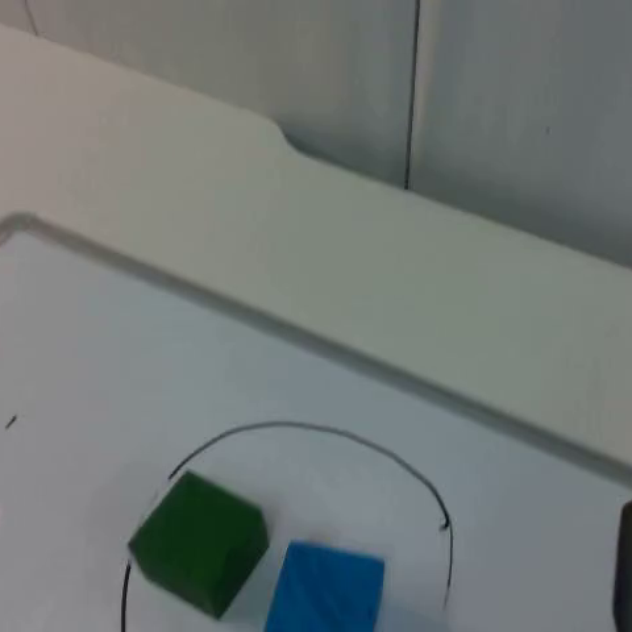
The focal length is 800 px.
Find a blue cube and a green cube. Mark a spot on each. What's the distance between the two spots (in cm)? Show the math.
Blue cube: pixel (327, 590), depth ≈ 38.9 cm
Green cube: pixel (198, 543), depth ≈ 40.7 cm
Gap in the image plane ≈ 6.9 cm
Depth gap = 40.7 − 38.9 = 1.8 cm
Straight-line distance = √(gap in the image plane² + depth gap²) = √(6.9² + 1.8²) = 7.1 cm
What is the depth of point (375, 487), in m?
0.483
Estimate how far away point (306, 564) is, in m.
0.397
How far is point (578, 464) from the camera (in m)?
0.498
